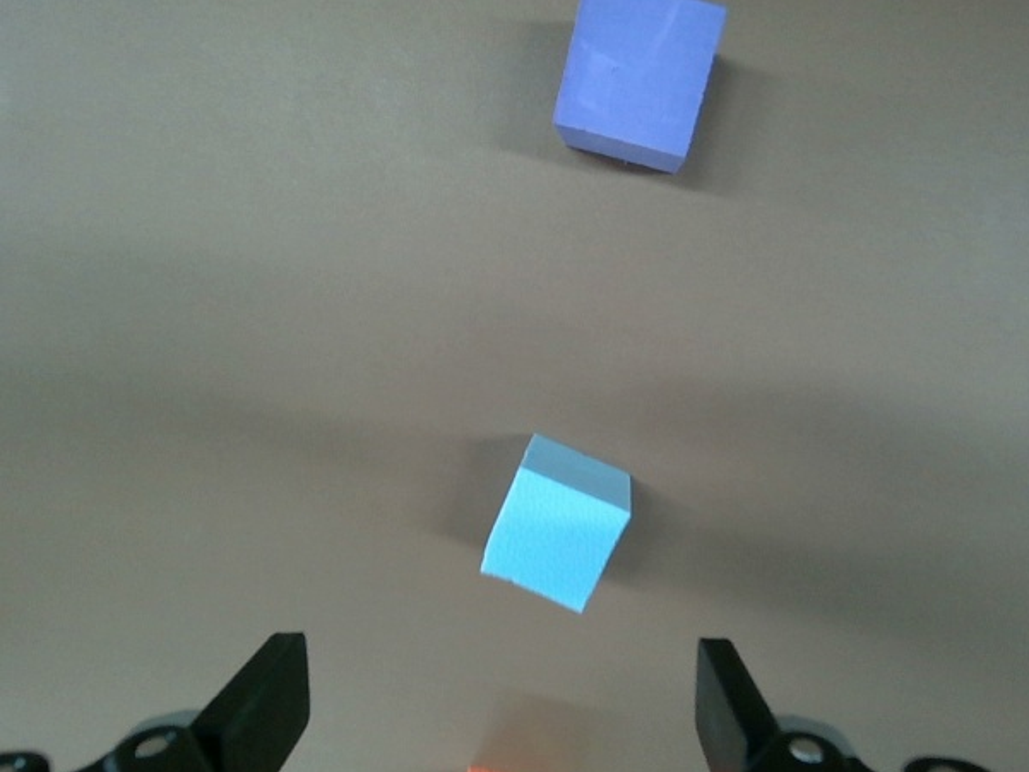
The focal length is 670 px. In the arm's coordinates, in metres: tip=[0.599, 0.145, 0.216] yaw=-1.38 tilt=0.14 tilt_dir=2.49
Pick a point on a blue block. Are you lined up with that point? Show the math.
Blue block: at (565, 512)
Going straight down, the gripper lands at: (569, 435)
Error right in the image ≈ 0.002 m
Error up in the image ≈ -0.024 m
Image right, in the arm's axes = (cos(yaw), sin(yaw)) = (cos(-1.38), sin(-1.38)) = (0.190, -0.982)
Image up, in the arm's axes = (-sin(yaw), cos(yaw)) = (0.982, 0.190)
Move = error right × image right + error up × image up = 0.002 × (0.190, -0.982) + (-0.024) × (0.982, 0.190) = (-0.023, -0.007) m
New position = tip + move = (0.599, 0.145) + (-0.023, -0.007) = (0.576, 0.138) m
Length of the move = √((-0.023)² + (-0.007)²) = 0.024 m
Lined up (within 0.02 m)? 0.024 ≥ 0.02, so no
